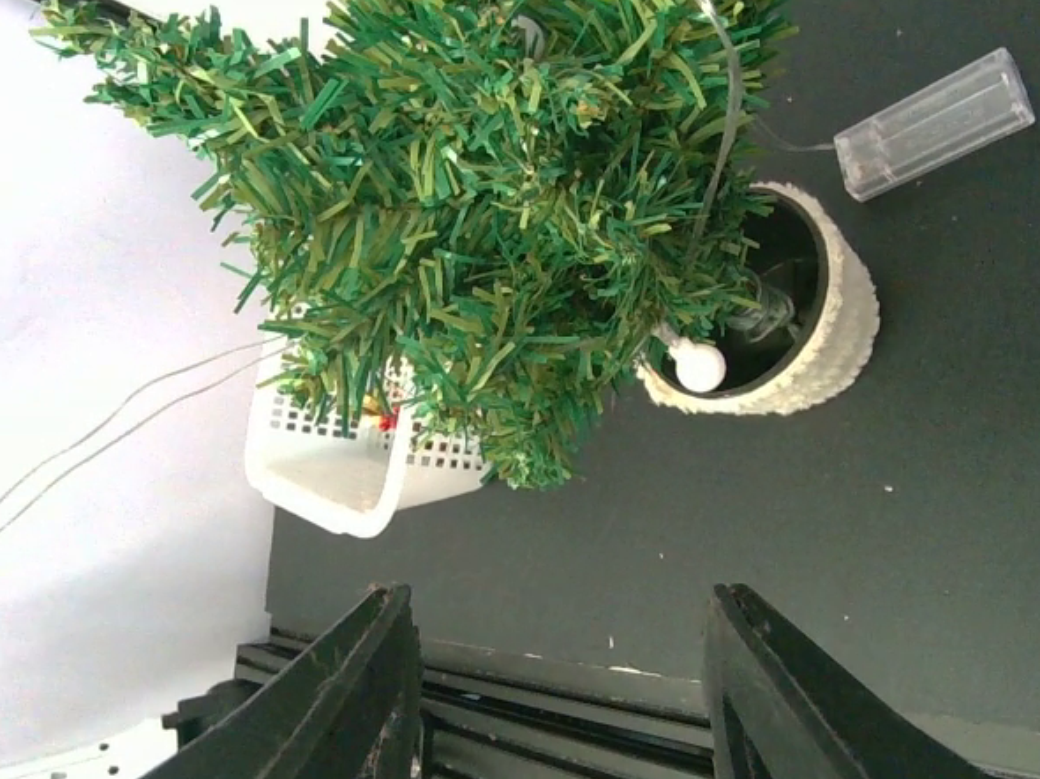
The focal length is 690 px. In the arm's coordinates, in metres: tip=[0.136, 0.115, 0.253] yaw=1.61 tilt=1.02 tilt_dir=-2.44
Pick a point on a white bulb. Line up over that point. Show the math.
White bulb: pixel (698, 362)
Going straight down, the gripper lands at: (1027, 593)
Offset right in the picture ≈ -0.045 m
Offset up in the picture ≈ 0.071 m
Picture right, in the arm's axes = (cos(yaw), sin(yaw)) = (cos(1.61), sin(1.61)) = (-0.039, 0.999)
Picture up, in the arm's axes = (-sin(yaw), cos(yaw)) = (-0.999, -0.039)
Move = offset right × picture right + offset up × picture up = -0.045 × (-0.039, 0.999) + 0.071 × (-0.999, -0.039) = (-0.069, -0.048) m
New position = tip + move = (0.136, 0.115) + (-0.069, -0.048) = (0.067, 0.067) m
Distance to move = √((-0.069)² + (-0.048)²) = 0.084 m
Lined up already (within 0.02 m)? 0.084 ≥ 0.02, so no
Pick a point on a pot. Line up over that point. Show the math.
Pot: pixel (781, 374)
Going straight down, the gripper lands at: (1027, 593)
Offset right in the picture ≈ -0.058 m
Offset up in the picture ≈ 0.085 m
Picture right, in the arm's axes = (cos(yaw), sin(yaw)) = (cos(1.61), sin(1.61)) = (-0.039, 0.999)
Picture up, in the arm's axes = (-sin(yaw), cos(yaw)) = (-0.999, -0.039)
Move = offset right × picture right + offset up × picture up = -0.058 × (-0.039, 0.999) + 0.085 × (-0.999, -0.039) = (-0.083, -0.061) m
New position = tip + move = (0.136, 0.115) + (-0.083, -0.061) = (0.053, 0.054) m
Distance to move = √((-0.083)² + (-0.061)²) = 0.103 m
Lined up already (within 0.02 m)? 0.103 ≥ 0.02, so no
